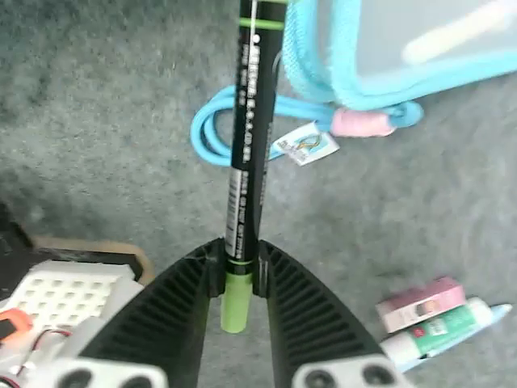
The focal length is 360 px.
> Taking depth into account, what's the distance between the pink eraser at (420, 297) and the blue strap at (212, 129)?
18.7 centimetres
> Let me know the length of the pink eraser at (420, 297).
6.3 centimetres
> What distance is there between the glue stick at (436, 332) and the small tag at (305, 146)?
16.9 centimetres
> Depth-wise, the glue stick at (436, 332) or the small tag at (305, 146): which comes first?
The small tag
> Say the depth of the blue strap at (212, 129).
21.8 centimetres
